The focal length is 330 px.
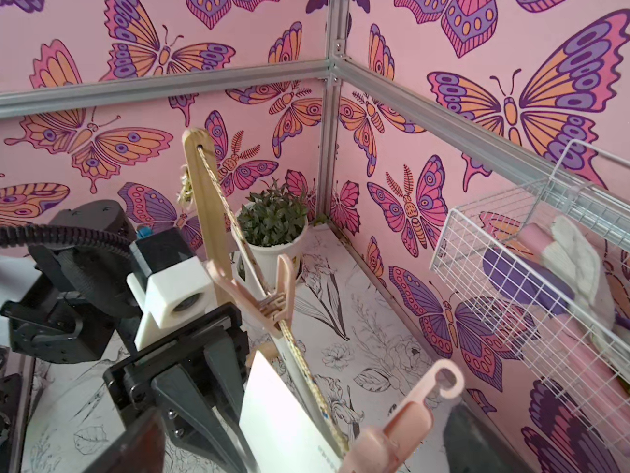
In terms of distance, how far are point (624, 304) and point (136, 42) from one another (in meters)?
0.80

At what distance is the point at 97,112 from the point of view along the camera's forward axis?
0.59 metres

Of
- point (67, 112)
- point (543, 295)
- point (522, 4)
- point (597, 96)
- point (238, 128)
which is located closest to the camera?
point (543, 295)

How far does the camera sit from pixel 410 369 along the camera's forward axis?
64.1cm

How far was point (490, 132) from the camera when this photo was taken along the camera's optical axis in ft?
1.52

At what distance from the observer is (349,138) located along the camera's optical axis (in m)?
0.80

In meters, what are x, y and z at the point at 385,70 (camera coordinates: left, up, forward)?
(-0.133, 0.293, 0.630)

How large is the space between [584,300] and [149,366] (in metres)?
0.36

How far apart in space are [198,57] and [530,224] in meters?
0.61

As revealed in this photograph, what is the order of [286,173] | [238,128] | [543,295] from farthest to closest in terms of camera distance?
1. [286,173]
2. [238,128]
3. [543,295]

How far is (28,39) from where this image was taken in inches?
19.74

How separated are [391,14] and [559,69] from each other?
307 mm

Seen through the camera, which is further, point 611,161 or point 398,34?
point 398,34

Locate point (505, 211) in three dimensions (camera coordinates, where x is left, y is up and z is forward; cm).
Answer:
(-27.6, 3.4, 48.3)

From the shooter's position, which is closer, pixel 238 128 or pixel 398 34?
pixel 398 34

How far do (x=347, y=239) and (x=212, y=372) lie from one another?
2.369 ft

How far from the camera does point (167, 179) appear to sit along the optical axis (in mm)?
727

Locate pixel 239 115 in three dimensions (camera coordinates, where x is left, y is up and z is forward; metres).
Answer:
(0.168, 0.250, 0.724)

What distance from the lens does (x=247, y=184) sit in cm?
83.3

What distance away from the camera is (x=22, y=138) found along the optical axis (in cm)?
56.4

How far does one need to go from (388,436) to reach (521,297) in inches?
11.21

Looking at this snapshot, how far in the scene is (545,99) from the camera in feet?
1.32

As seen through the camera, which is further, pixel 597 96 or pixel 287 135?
pixel 287 135
